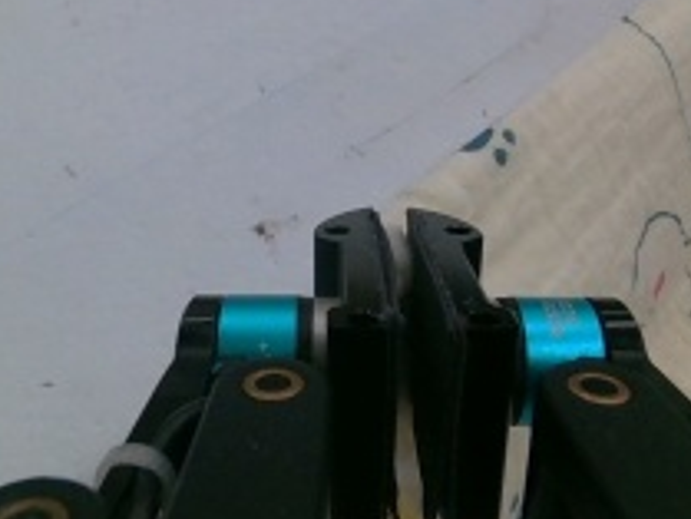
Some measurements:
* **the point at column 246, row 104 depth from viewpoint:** 22.3 centimetres
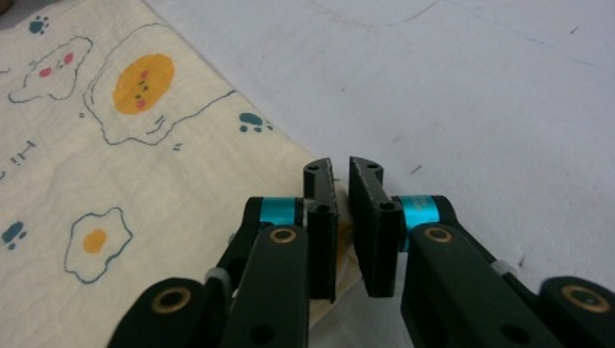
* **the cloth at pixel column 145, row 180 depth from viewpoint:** 13.9 centimetres
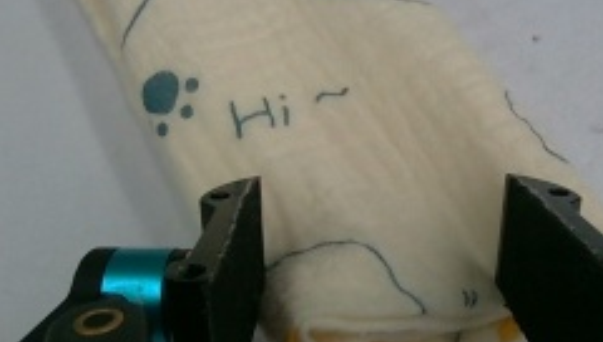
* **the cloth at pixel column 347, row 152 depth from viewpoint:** 11.0 centimetres
